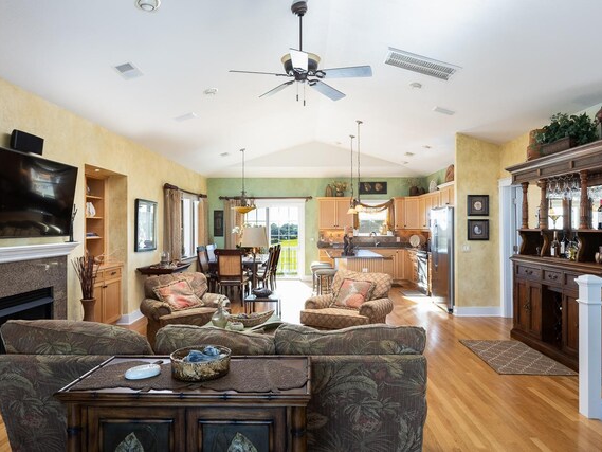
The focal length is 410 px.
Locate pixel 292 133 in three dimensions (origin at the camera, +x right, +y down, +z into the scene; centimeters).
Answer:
(-18, -194, 859)

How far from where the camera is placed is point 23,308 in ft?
12.6

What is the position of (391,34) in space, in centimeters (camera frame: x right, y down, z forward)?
(87, -183, 389)

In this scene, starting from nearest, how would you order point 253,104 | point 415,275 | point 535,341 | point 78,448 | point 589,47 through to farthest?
point 78,448
point 589,47
point 535,341
point 253,104
point 415,275

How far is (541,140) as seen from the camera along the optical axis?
481 cm

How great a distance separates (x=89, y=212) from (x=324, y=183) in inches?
248

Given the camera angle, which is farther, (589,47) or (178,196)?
(178,196)

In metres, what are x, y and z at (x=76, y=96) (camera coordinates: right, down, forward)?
(-2.37, -1.37, 4.33)

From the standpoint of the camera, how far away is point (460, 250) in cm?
672

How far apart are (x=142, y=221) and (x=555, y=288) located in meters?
5.87

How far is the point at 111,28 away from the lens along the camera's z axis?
328cm

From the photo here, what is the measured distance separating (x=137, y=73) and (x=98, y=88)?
0.47 m

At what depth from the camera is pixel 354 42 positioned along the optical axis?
4.30 meters

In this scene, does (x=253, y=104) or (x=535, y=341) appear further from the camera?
(x=253, y=104)

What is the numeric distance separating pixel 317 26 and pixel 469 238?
4277mm

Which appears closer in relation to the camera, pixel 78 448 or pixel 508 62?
pixel 78 448

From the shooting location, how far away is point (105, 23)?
321 centimetres

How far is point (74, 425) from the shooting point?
1700mm

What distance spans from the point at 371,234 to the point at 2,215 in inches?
335

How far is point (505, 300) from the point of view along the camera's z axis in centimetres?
656

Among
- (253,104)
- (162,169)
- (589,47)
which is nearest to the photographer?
(589,47)

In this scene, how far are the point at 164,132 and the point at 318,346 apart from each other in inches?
201

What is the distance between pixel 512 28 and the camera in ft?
11.1
